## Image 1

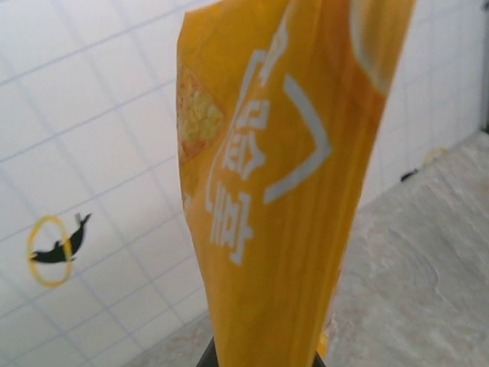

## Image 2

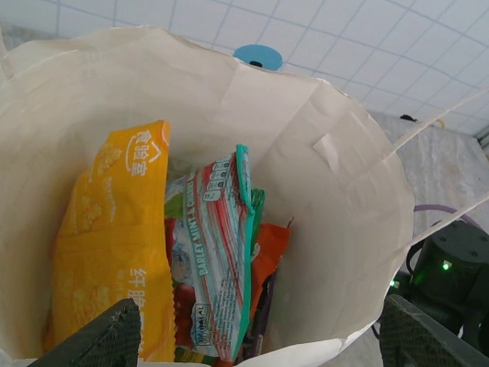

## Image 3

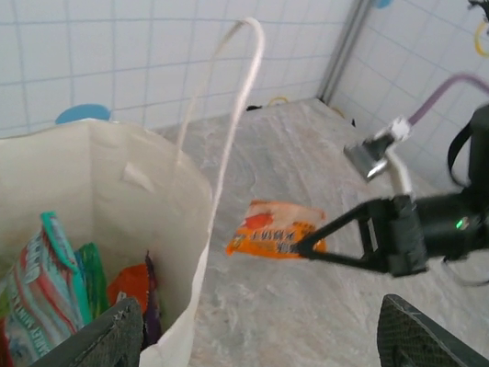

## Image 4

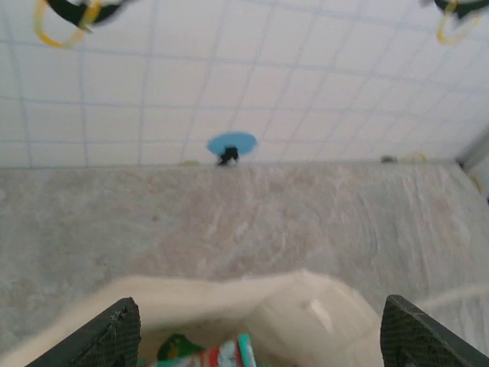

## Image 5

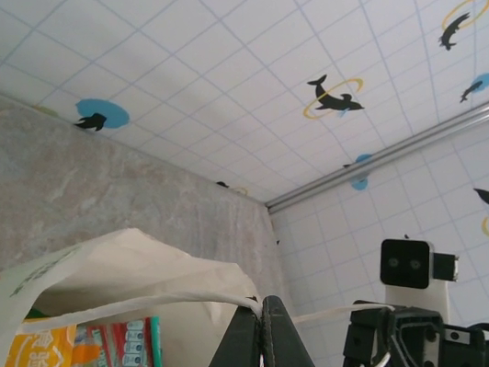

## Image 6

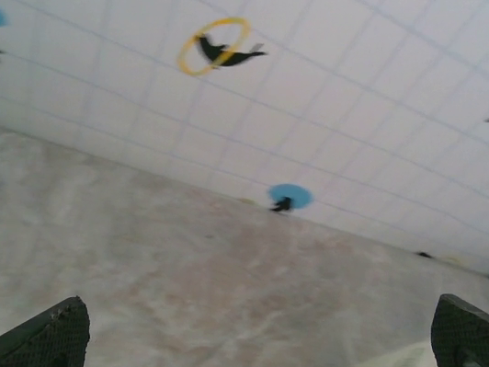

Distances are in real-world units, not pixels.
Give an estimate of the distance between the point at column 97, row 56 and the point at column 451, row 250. About 82.7 cm.
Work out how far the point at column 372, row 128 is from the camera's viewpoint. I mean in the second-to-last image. About 84.1 cm.
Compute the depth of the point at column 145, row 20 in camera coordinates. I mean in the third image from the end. About 41.9 cm.
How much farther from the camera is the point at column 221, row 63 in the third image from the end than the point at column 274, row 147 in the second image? 20.2 cm.
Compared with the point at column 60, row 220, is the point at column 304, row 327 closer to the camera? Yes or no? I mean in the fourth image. Yes.
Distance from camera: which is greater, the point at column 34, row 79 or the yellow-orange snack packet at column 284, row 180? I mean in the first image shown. The point at column 34, row 79.
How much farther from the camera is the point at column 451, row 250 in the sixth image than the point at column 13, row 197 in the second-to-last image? 38.5 cm.
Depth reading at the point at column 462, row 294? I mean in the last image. About 76.1 cm.
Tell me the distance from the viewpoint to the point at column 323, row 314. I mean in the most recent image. About 56.8 cm.
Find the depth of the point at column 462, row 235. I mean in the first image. About 57.5 cm.
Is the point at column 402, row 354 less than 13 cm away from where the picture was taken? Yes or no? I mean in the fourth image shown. Yes.
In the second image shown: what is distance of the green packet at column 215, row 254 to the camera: About 21.1 cm.
